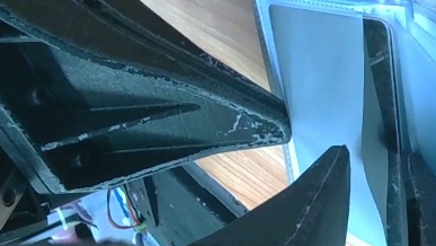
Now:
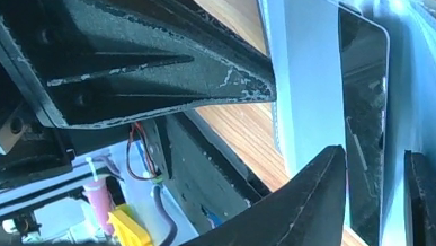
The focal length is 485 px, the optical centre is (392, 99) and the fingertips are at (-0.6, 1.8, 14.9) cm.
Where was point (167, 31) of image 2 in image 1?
[170, 79]
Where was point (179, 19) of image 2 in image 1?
[182, 66]
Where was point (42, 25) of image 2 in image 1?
[32, 85]
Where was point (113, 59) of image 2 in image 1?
[112, 114]
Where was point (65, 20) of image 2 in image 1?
[58, 78]
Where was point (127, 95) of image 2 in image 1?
[128, 151]
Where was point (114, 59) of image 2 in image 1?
[113, 114]
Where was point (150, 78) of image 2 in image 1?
[152, 131]
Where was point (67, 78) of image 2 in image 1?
[62, 140]
